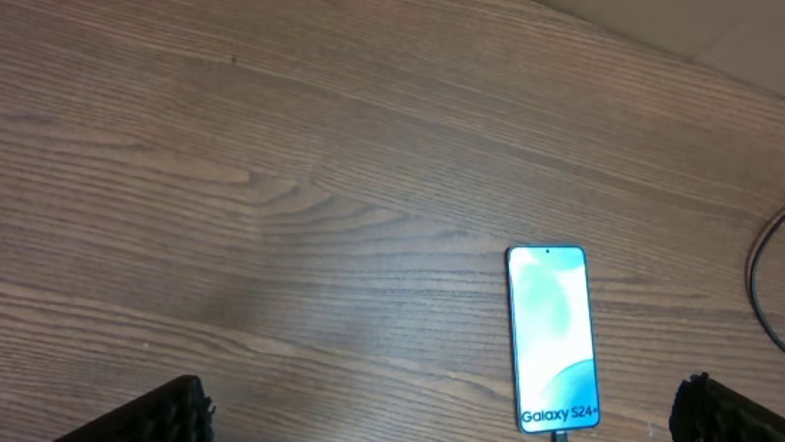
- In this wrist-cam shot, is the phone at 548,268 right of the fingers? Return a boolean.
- true
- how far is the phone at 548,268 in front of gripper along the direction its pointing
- About 28.9 centimeters.
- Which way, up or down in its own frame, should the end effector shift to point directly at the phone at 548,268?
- Down.
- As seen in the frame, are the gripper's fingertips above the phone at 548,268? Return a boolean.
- False.
